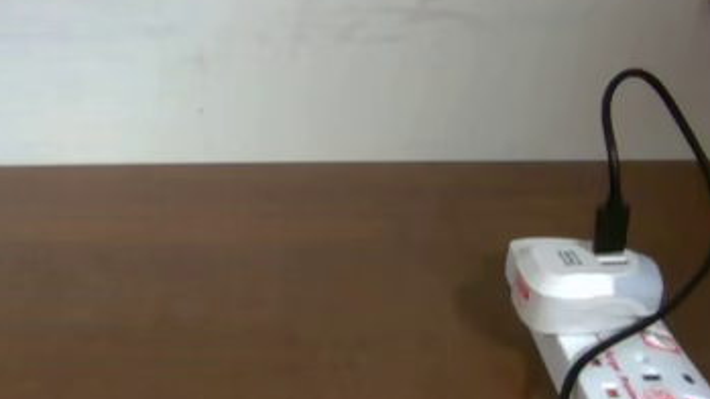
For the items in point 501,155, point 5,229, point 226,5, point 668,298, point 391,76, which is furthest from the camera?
point 501,155

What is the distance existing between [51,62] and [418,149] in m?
0.344

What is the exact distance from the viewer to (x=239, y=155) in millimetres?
622

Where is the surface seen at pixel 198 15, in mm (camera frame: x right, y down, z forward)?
(-135, -158, 563)

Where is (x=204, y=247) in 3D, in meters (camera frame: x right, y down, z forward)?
(-0.113, 0.036, 0.485)

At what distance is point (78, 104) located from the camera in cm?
58.5

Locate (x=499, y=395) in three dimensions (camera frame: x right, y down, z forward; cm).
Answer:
(7.5, 10.4, 36.1)

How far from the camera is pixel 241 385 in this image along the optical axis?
35.2 cm

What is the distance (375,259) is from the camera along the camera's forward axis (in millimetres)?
478

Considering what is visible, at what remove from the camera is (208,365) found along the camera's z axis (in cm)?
36.6

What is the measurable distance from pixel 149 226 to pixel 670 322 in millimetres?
363

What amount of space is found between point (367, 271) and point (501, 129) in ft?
0.779

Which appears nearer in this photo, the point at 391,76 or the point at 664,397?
the point at 664,397

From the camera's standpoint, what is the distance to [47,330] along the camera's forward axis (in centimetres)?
38.3

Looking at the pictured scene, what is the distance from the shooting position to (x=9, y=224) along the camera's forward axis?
50.2 cm

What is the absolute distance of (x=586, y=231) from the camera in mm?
529

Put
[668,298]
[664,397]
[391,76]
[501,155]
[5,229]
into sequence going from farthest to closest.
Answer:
1. [501,155]
2. [391,76]
3. [5,229]
4. [668,298]
5. [664,397]

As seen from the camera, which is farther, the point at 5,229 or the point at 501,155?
the point at 501,155

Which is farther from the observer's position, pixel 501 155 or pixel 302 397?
pixel 501 155

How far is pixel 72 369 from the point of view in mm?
354

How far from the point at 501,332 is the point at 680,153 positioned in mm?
345

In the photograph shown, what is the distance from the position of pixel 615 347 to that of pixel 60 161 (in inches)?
19.59

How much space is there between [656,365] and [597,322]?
1.28 inches
